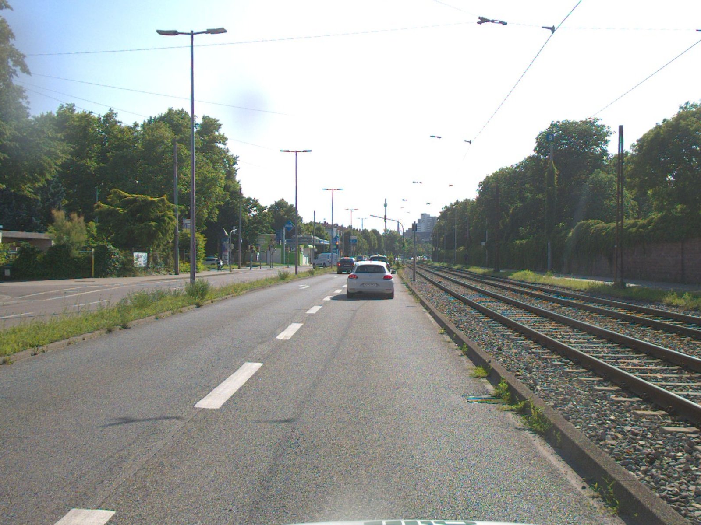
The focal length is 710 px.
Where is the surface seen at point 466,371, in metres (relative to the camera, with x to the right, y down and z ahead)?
(1.60, 1.44, 9.74)

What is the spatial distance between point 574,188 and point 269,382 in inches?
2443

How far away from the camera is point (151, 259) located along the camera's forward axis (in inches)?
2168

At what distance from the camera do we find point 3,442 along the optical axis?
19.3ft

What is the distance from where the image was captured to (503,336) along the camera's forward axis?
1329 cm

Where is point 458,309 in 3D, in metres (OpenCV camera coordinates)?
(3.13, 1.31, 20.35)

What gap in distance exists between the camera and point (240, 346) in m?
12.2

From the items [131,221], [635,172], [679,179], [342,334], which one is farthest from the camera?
[131,221]

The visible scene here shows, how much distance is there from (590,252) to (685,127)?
18.1 metres

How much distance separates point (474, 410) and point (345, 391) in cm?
164

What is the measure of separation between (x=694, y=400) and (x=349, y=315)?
1207cm

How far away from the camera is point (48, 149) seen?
3302cm

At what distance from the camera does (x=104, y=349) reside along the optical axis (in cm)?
1171

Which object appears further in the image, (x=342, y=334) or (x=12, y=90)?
(x=12, y=90)

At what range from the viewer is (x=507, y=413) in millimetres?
7160

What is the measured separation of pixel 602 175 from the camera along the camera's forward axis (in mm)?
60197

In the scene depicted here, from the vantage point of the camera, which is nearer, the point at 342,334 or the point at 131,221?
the point at 342,334

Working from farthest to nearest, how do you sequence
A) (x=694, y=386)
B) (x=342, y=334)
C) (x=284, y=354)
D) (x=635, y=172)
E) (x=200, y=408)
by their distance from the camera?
(x=635, y=172) → (x=342, y=334) → (x=284, y=354) → (x=694, y=386) → (x=200, y=408)

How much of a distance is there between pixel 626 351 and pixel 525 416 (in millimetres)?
5270

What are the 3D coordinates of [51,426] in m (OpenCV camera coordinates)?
(-2.69, 1.41, 6.49)

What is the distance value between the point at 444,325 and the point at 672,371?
7.04 m

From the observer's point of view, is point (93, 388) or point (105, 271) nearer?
point (93, 388)

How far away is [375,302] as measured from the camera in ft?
78.5
